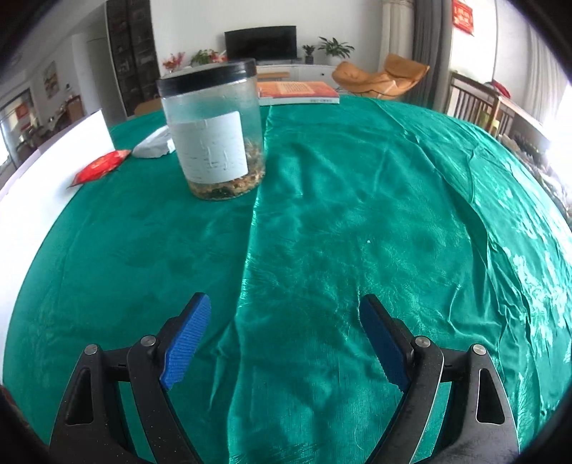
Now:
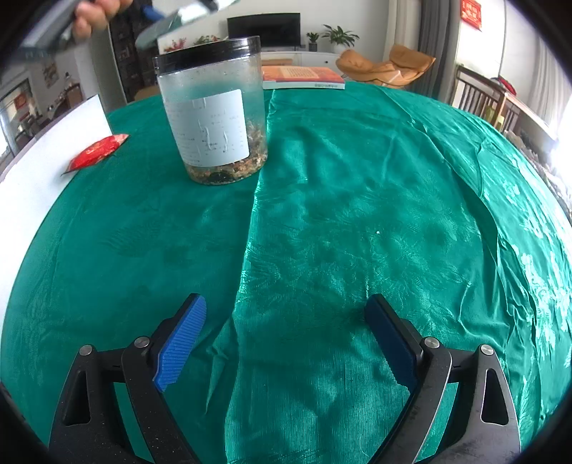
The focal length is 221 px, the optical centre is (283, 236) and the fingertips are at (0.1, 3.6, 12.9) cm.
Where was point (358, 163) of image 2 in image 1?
[351, 176]
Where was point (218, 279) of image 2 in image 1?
[220, 287]
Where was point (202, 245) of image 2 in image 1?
[205, 256]
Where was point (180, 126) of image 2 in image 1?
[183, 145]
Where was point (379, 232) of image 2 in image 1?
[370, 241]
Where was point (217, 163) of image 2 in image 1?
[218, 180]
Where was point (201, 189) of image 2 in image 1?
[203, 204]
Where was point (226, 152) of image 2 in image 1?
[227, 169]
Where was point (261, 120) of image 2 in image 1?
[259, 138]
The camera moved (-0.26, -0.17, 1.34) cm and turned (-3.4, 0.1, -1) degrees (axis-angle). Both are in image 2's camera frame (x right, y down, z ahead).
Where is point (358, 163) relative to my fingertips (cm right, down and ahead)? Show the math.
In image 1: (351, 176)
Lens distortion: small
Without the rotation = (351, 176) rotated by (3.4, -0.1, 1) degrees = (353, 163)
Shift in x = 353 - 358 = -5 px, too small to triangulate
Depth ≈ 21.0 cm
Right of the camera ≈ 7.7 cm
Down from the camera ≈ -7.5 cm
Offset = (right, down, depth) - fingertips = (7.7, -7.5, 21.0) - (0.1, 3.6, 12.9) = (7.6, -11.1, 8.1) cm
If I closed now, would that point be between the fingertips? no
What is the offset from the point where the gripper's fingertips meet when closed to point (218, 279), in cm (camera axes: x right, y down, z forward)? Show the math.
In image 1: (220, 287)
Lens distortion: small
Without the rotation = (220, 287) rotated by (3.4, -0.1, 1) degrees = (220, 272)
Shift in y = 272 - 279 = -7 px, too small to triangulate
Depth ≈ 13.5 cm
Right of the camera ≈ -4.2 cm
Down from the camera ≈ 2.8 cm
Offset = (right, down, depth) - fingertips = (-4.2, 2.8, 13.5) - (0.1, 3.6, 12.9) = (-4.3, -0.8, 0.6) cm
If I closed now, would that point be between the fingertips? maybe
